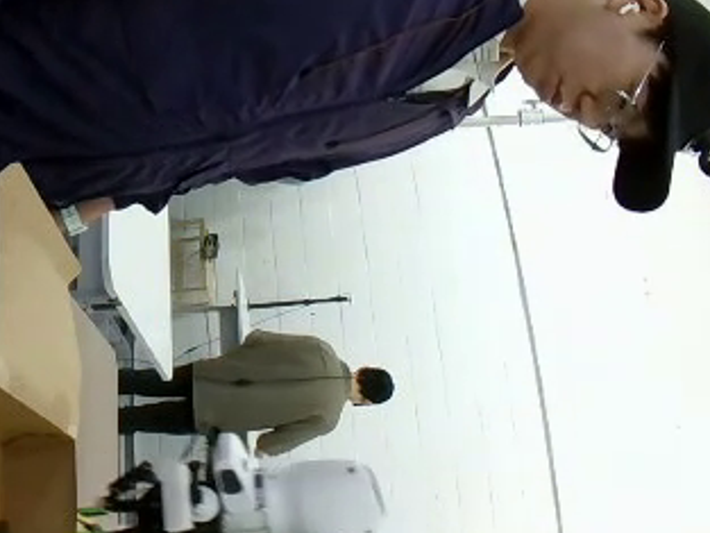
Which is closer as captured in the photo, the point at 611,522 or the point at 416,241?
the point at 611,522

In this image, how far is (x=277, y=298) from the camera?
457.2 centimetres

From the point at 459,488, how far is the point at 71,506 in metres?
3.652

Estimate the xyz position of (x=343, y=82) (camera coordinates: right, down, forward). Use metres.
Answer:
(-0.008, -0.192, 0.845)

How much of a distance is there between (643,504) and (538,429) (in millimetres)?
721

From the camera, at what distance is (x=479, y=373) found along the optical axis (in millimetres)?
4413

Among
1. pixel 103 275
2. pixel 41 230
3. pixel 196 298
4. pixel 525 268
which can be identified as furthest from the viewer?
pixel 525 268

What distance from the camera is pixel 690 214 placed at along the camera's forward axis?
15.531 ft

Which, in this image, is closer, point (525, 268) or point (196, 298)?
point (196, 298)

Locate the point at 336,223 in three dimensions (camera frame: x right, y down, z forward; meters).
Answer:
(-0.100, -0.249, 4.737)

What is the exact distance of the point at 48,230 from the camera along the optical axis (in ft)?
2.487

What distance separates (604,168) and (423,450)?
2.040 metres

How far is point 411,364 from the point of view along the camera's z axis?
443.6 cm

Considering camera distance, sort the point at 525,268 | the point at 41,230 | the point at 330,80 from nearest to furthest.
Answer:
the point at 41,230
the point at 330,80
the point at 525,268

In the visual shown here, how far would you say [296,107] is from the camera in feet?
2.796

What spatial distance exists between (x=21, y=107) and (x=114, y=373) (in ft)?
1.989

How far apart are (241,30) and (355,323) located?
3.786 metres

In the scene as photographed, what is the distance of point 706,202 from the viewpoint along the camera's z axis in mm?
4761

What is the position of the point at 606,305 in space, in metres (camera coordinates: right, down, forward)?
(1.442, 0.193, 4.548)

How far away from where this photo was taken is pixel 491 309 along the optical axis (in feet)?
14.906

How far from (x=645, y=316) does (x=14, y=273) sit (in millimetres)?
4341

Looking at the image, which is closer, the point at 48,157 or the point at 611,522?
the point at 48,157

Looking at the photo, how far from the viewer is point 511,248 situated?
15.336 ft
